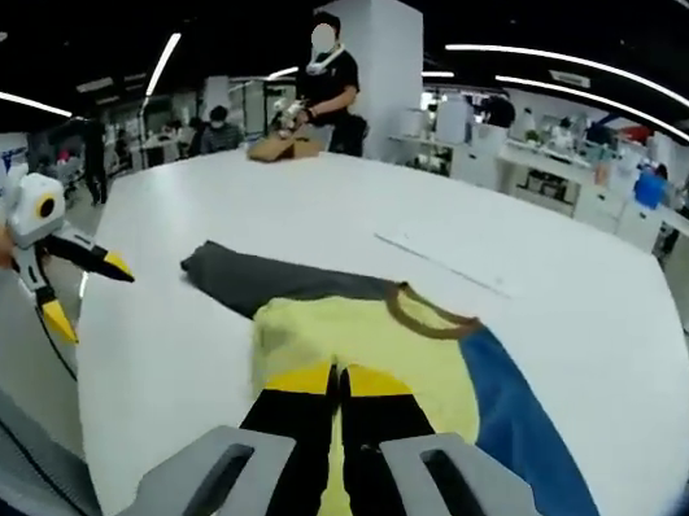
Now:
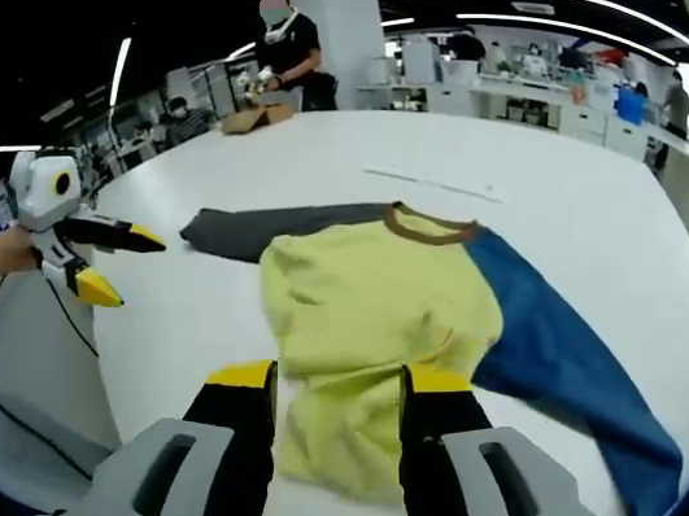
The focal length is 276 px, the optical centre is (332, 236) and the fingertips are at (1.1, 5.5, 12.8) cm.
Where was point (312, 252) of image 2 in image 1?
[307, 321]
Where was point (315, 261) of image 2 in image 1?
[309, 333]
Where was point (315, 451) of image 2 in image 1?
out of view
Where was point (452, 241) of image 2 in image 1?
[448, 337]
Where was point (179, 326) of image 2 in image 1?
[160, 367]
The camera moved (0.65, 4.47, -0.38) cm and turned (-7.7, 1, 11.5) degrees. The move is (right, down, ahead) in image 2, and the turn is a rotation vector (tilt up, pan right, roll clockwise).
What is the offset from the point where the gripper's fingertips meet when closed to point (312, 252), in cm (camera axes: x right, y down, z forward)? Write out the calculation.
Match in image 1: (307, 321)
Lens distortion: too large to triangulate
Depth: about 33.7 cm
Right of the camera: about -2.6 cm
Down from the camera: about 2.0 cm
From the fingertips = (right, down, depth) - fingertips = (-2.6, 2.0, 33.7) - (1.1, 5.5, 12.8) = (-3.7, -3.5, 20.9) cm
Is that point where the fingertips would close? no
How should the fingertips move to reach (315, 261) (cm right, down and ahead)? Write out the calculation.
Match in image 1: (309, 333)
Lens distortion: too large to triangulate
Depth: about 31.8 cm
Right of the camera = (x - centre x) * depth / focal length = (315 - 332) * 31.8 / 276 = -2.0 cm
Down from the camera = (y - centre y) * depth / focal length = (261 - 236) * 31.8 / 276 = 2.9 cm
From the fingertips = (right, down, depth) - fingertips = (-2.0, 2.9, 31.8) - (1.1, 5.5, 12.8) = (-3.1, -2.6, 19.0) cm
Is that point where the fingertips would close? no
